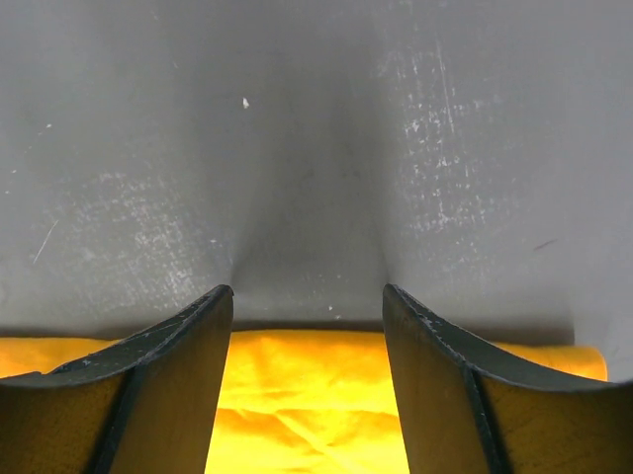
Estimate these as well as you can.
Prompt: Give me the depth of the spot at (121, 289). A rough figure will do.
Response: About 16 centimetres

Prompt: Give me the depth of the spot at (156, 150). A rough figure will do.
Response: About 13 centimetres

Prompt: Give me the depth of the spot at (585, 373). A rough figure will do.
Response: About 15 centimetres

